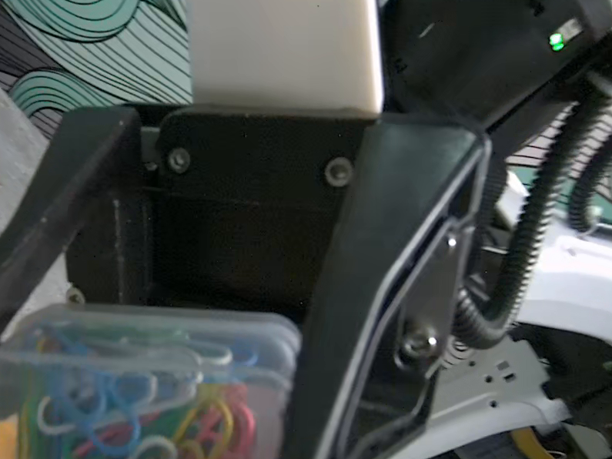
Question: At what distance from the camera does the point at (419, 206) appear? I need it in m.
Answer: 0.100 metres

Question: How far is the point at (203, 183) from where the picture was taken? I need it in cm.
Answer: 12.5 centimetres

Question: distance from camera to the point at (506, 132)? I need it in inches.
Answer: 7.9 inches

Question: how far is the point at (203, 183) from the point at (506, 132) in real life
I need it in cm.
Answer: 11.7 centimetres

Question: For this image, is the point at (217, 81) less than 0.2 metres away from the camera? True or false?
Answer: true

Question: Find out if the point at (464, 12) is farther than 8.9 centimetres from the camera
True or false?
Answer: true

